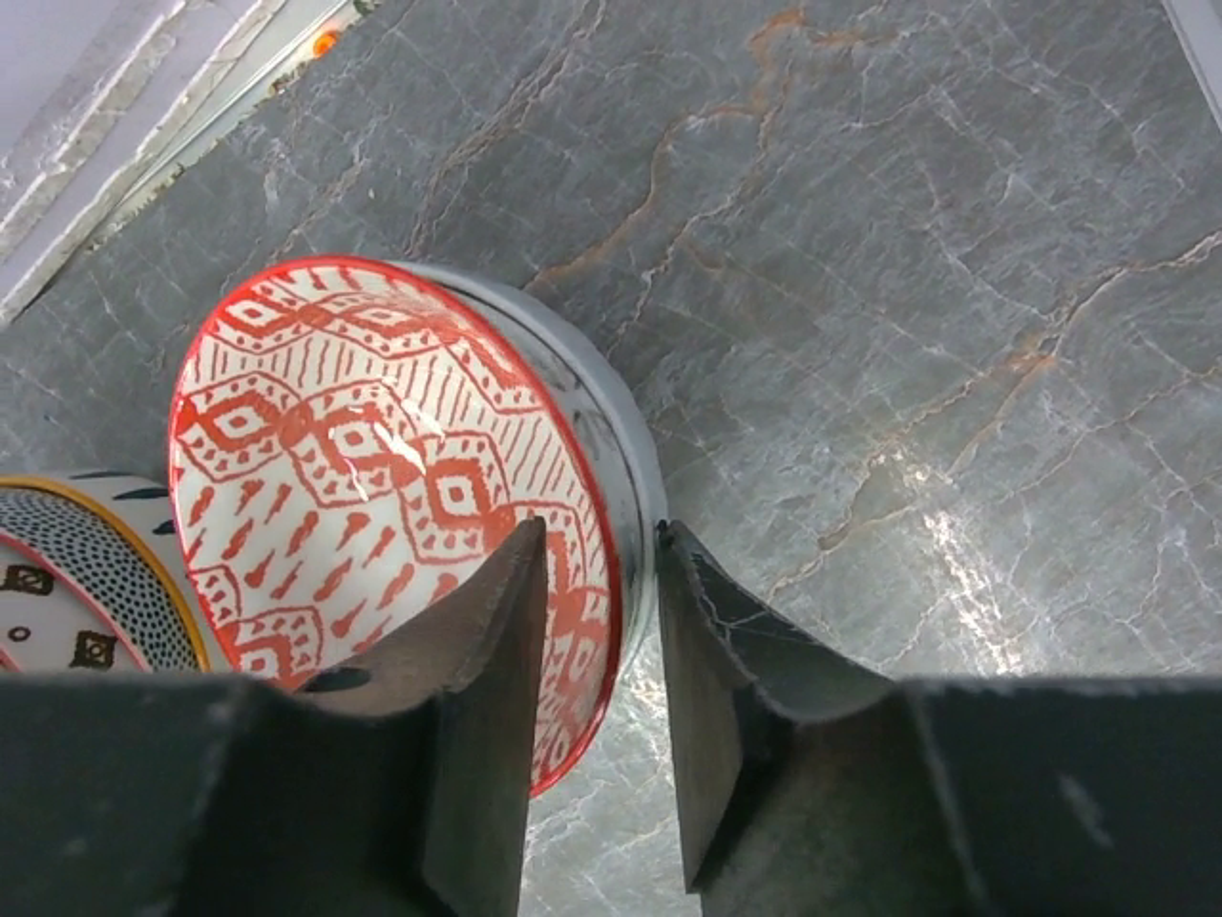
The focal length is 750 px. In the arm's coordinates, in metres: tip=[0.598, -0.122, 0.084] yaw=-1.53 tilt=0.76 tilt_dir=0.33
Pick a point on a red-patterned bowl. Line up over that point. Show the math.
Red-patterned bowl: pixel (380, 459)
Where the gripper would land: (601, 545)
Error right in the picture ≈ -0.064 m
Error up in the picture ≈ 0.012 m
Picture right, in the arm's axes = (cos(yaw), sin(yaw)) = (cos(-1.53), sin(-1.53)) = (0.041, -0.999)
Picture up, in the arm's axes = (-sin(yaw), cos(yaw)) = (0.999, 0.041)
Move = error right × picture right + error up × picture up = -0.064 × (0.041, -0.999) + 0.012 × (0.999, 0.041) = (0.009, 0.064) m
Target = tip + move = (0.598, -0.122) + (0.009, 0.064) = (0.607, -0.058) m
Length of the move = √(0.009² + 0.064²) = 0.065 m
Lined up already (within 0.02 m)? 0.065 ≥ 0.02, so no
